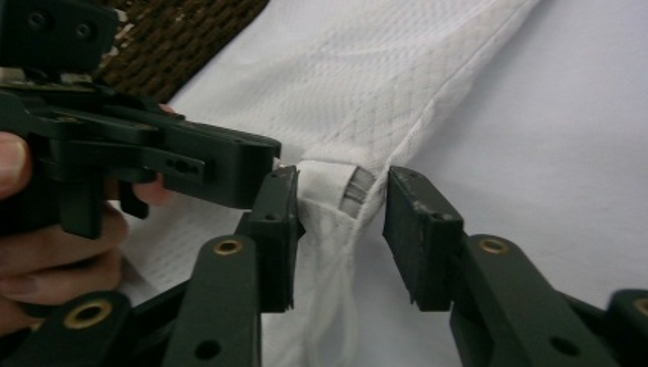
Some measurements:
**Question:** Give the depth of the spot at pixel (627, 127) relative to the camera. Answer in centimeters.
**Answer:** ~11.9 cm.

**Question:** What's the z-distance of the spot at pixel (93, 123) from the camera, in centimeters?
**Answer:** ~11.0 cm.

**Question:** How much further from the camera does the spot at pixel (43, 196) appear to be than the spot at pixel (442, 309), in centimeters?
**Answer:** ~5.6 cm.

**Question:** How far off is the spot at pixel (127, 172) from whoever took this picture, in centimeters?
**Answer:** ~11.5 cm.

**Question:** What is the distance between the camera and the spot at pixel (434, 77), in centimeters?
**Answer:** ~17.1 cm.

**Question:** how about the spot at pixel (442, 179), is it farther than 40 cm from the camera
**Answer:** Nope.

